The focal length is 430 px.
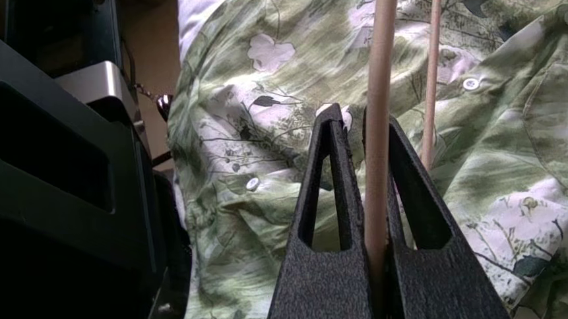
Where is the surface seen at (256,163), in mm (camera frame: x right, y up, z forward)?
(-24, -3, 392)

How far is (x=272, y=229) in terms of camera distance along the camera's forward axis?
33.3 cm

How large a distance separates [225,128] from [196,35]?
0.153m

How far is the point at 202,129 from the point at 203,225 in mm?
90

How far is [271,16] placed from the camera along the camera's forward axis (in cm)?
43.3

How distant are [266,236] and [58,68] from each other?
385mm

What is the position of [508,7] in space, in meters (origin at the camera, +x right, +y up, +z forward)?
(0.189, 0.128, 0.333)

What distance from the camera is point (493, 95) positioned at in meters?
0.316

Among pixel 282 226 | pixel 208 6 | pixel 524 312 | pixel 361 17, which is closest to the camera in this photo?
pixel 524 312

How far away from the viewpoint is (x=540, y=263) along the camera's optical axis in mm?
237

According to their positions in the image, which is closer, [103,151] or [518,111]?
[518,111]

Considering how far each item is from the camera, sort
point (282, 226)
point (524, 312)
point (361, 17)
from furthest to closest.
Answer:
1. point (361, 17)
2. point (282, 226)
3. point (524, 312)

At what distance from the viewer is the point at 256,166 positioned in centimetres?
39.1

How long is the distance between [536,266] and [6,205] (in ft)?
1.055

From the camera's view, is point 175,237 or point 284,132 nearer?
point 284,132

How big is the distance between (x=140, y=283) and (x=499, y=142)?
338 mm

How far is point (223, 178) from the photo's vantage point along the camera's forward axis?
15.01 inches

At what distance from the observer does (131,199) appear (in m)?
0.447

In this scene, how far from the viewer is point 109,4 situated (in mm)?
584

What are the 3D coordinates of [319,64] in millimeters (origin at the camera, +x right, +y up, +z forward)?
(35, 93, 408)

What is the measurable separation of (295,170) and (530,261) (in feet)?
0.634

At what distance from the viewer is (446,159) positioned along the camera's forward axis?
298 millimetres

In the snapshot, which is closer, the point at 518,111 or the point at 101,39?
the point at 518,111
